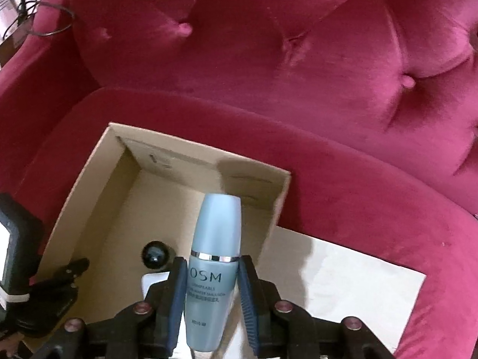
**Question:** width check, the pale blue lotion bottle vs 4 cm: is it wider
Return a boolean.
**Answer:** false

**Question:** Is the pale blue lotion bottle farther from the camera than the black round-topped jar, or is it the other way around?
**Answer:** black round-topped jar

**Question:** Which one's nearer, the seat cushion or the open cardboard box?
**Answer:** open cardboard box

